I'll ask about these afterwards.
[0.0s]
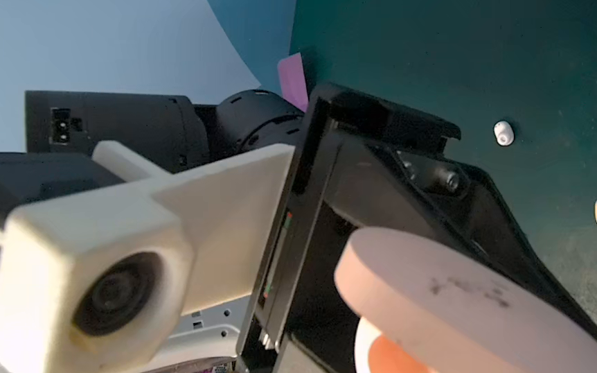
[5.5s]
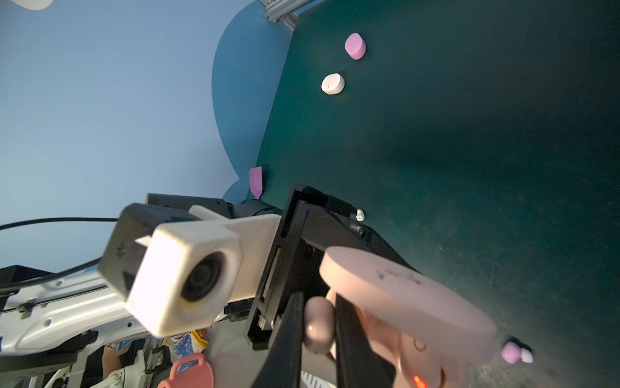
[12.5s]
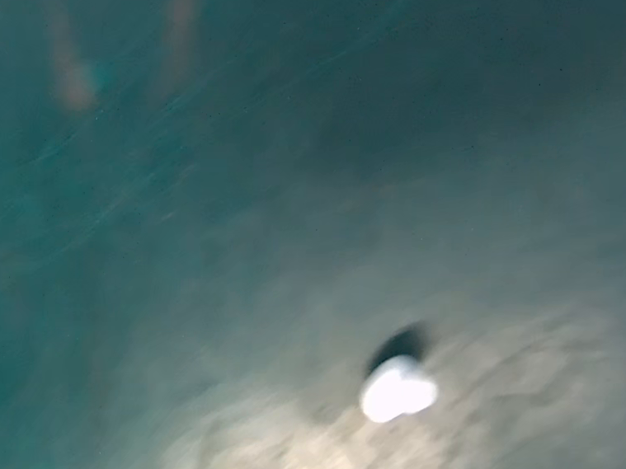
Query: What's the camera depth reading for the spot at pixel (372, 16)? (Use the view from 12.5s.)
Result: approx. 184 millimeters
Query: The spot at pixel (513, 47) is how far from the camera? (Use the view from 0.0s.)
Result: approx. 397 millimeters
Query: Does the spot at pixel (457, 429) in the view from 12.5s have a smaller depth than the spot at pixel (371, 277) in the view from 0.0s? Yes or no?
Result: no
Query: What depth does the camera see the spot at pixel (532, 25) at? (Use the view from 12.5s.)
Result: approx. 177 millimeters
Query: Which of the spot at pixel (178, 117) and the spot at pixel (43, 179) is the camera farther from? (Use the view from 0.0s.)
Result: the spot at pixel (178, 117)
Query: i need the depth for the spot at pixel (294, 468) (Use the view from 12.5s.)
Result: approx. 212 millimeters
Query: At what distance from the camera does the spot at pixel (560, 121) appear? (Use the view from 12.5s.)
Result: approx. 179 millimeters
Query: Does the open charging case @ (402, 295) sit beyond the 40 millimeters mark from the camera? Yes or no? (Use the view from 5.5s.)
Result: yes
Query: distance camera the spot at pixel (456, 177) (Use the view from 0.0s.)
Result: approx. 154 millimeters
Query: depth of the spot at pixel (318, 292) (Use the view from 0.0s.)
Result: approx. 153 millimeters
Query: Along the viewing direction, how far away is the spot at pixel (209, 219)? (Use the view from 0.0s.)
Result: approx. 146 millimeters
